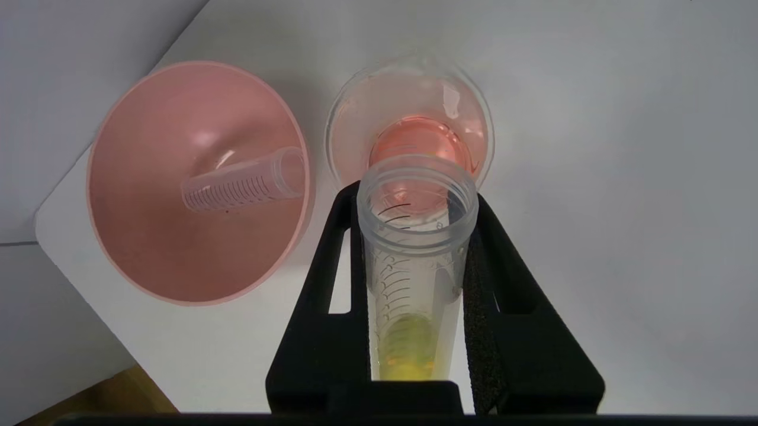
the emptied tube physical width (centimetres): 3.0
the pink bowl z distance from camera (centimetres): 25.5
